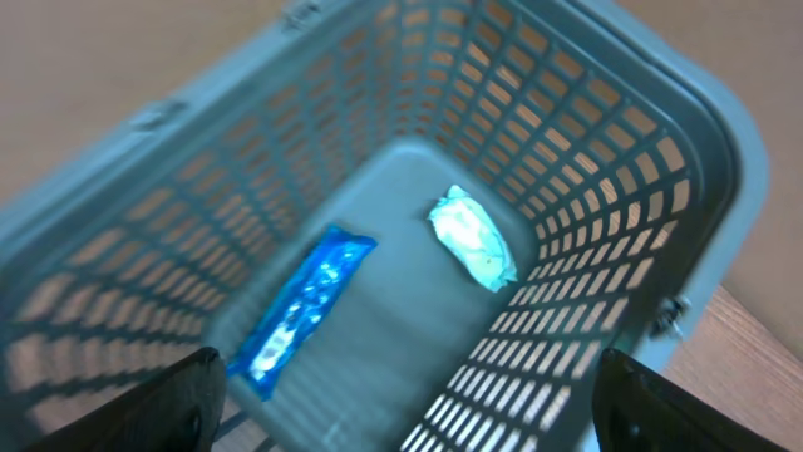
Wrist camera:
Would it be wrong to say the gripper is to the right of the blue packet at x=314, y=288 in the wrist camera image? no
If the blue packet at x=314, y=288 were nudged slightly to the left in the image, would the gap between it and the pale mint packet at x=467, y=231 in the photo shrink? no
